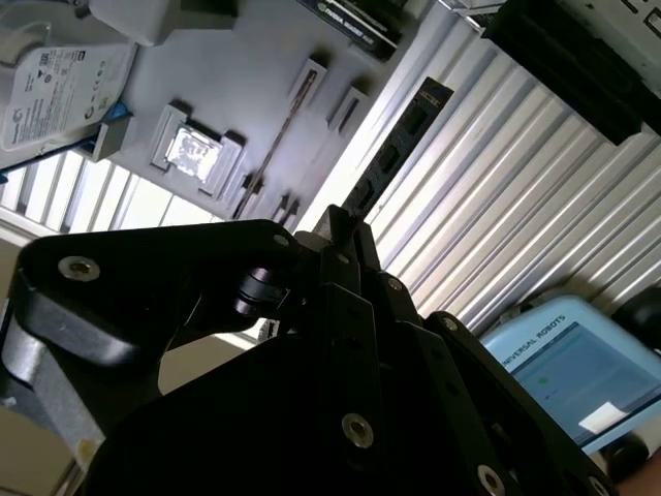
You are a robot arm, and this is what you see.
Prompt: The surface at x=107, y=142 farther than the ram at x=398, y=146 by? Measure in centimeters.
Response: Roughly 16 centimetres.

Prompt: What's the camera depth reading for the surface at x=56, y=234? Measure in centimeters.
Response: Roughly 40 centimetres.

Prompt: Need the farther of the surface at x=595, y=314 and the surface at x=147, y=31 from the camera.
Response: The surface at x=595, y=314.

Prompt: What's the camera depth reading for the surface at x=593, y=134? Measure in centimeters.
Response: Roughly 33 centimetres.

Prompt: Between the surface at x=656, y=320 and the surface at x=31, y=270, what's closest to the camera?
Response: The surface at x=31, y=270.

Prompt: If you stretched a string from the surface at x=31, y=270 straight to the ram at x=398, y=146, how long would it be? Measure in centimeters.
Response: Roughly 11 centimetres.

